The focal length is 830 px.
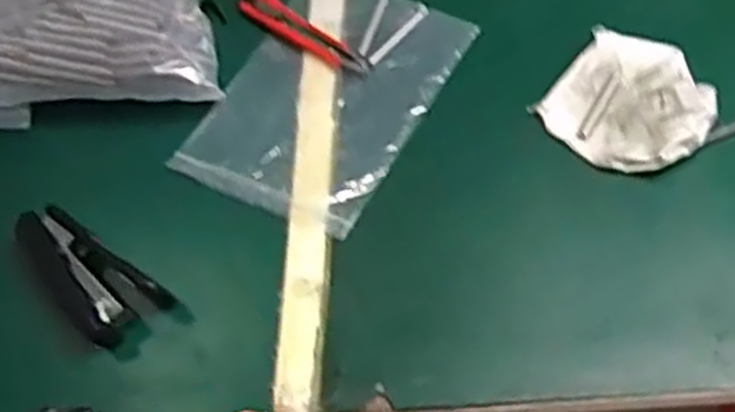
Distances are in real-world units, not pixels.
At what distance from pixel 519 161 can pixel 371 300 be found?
0.146 metres

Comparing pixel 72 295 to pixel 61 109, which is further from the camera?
pixel 61 109

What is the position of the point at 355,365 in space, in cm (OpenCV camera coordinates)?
(-0.6, 10.3, 54.2)

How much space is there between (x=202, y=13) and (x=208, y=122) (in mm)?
102

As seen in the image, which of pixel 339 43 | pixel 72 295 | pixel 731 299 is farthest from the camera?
pixel 339 43

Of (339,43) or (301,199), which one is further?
(339,43)

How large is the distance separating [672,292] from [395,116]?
9.57 inches

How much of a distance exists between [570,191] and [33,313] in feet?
1.231

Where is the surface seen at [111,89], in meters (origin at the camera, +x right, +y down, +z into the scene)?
(-0.182, -0.084, 0.681)

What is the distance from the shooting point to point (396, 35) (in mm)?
672

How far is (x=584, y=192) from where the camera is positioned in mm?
573

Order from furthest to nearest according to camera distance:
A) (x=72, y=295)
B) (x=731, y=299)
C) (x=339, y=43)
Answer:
(x=339, y=43), (x=72, y=295), (x=731, y=299)

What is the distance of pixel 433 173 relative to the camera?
60.5 centimetres

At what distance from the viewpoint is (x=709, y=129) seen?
0.556m

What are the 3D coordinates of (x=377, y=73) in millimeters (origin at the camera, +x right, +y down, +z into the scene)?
(12, -100, 661)

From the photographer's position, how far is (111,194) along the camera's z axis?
65.5 cm

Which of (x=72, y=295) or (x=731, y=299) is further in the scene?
(x=72, y=295)

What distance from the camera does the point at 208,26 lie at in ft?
2.334

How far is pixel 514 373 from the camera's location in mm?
511

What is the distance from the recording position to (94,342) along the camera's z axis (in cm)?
59.3

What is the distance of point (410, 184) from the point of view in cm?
60.5

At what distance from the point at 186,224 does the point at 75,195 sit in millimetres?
85

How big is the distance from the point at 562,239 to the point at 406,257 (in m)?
0.108
